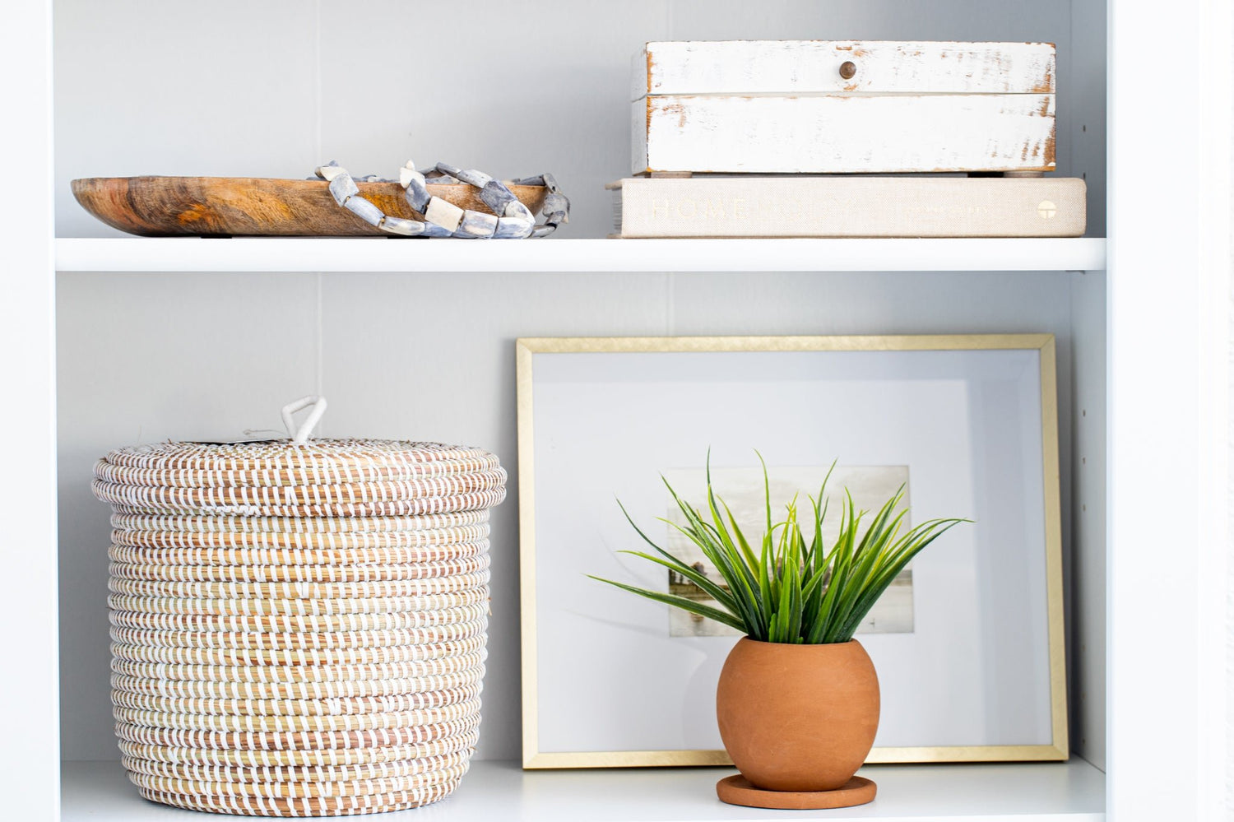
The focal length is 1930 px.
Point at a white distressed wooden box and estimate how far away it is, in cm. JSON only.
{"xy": [843, 106], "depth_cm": 129.2}
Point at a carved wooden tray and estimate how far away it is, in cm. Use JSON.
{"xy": [254, 206], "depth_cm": 126.6}
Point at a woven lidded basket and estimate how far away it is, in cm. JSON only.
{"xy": [296, 619], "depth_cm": 125.0}
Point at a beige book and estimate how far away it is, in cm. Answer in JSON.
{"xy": [848, 205], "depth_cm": 127.6}
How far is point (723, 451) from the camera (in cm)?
145.6
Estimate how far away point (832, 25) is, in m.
1.473
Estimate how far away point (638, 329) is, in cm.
147.1
